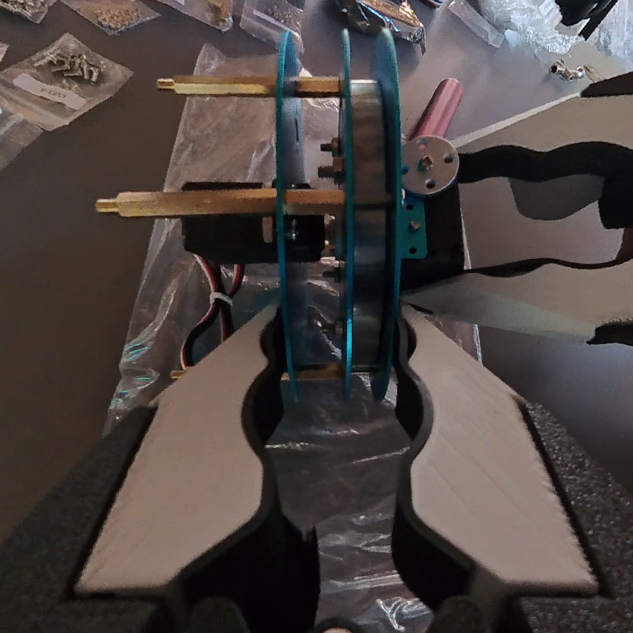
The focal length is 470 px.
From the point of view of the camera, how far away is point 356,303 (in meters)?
0.130

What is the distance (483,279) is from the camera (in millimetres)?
152

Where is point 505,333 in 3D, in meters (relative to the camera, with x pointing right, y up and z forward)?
(0.111, -0.011, 0.267)

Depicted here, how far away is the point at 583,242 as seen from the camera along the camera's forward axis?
346mm

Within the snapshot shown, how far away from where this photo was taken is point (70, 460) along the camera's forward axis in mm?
161

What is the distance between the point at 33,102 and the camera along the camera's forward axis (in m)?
0.235

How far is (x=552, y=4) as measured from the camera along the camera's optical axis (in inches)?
19.71

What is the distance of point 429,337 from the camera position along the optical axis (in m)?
0.113

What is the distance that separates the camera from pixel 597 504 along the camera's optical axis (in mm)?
69

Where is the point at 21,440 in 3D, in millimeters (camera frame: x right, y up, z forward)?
(-96, -42, 160)

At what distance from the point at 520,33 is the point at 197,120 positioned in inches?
15.29

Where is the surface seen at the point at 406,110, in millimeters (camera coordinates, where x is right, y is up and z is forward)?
(68, 147, 352)

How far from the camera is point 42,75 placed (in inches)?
9.67
